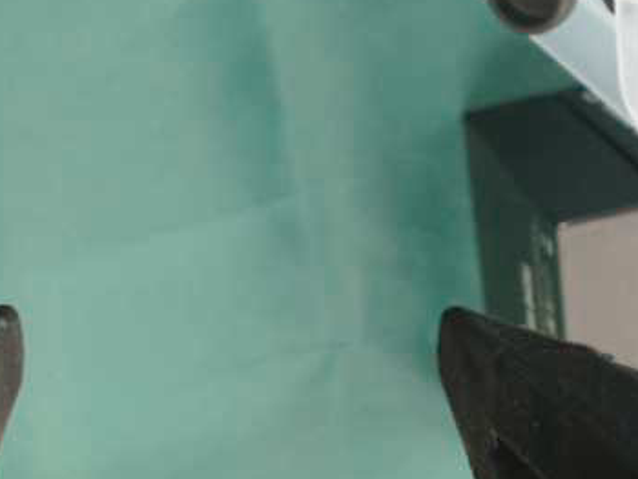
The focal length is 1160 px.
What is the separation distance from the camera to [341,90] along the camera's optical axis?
0.38 meters

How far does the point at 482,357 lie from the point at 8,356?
6.4cm

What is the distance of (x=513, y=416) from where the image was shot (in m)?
0.14

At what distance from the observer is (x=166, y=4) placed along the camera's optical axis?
1.170 feet

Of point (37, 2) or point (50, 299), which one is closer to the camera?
point (37, 2)

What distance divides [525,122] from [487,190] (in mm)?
25

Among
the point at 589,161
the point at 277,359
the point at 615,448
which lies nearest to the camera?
the point at 615,448

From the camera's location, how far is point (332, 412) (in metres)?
0.44

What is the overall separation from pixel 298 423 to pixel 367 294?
0.06 metres

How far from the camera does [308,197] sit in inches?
15.56

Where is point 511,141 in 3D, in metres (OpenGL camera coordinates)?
(0.060, 0.031, -0.374)

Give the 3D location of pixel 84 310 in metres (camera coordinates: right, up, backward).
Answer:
(-0.081, -0.025, -0.397)

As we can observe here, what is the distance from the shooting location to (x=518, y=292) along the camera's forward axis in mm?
376

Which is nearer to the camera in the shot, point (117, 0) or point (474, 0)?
point (117, 0)

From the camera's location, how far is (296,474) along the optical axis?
0.45 metres

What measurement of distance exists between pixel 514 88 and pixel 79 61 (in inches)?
5.67

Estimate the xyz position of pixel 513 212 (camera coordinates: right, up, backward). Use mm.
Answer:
(58, 8, -358)

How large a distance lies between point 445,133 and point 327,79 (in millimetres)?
46

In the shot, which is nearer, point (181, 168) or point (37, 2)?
point (37, 2)

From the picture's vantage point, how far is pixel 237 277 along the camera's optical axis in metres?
0.40

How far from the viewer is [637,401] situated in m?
0.12

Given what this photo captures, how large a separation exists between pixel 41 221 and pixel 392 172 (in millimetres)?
119

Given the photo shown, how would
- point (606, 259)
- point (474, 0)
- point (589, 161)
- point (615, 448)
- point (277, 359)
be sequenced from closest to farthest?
point (615, 448) → point (606, 259) → point (589, 161) → point (474, 0) → point (277, 359)
